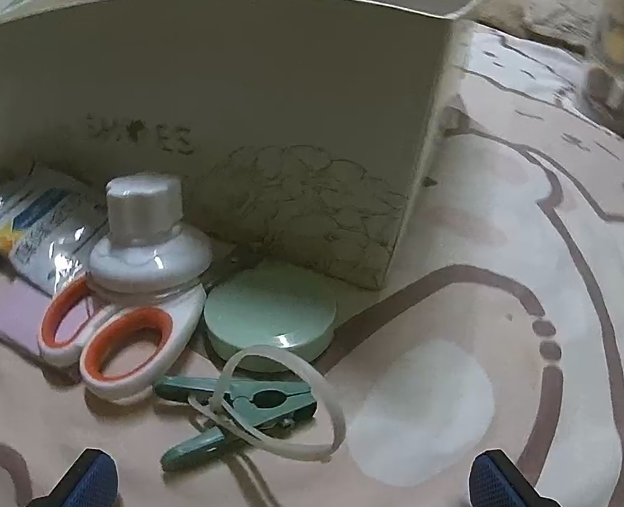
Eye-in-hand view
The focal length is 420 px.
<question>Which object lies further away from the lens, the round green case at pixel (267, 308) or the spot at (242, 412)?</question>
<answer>the round green case at pixel (267, 308)</answer>
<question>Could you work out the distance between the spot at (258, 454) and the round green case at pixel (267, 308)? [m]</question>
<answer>approx. 0.053 meters</answer>
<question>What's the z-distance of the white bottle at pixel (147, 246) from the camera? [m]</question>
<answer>approx. 0.144 meters</answer>
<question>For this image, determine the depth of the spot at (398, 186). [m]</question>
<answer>approx. 0.142 meters</answer>
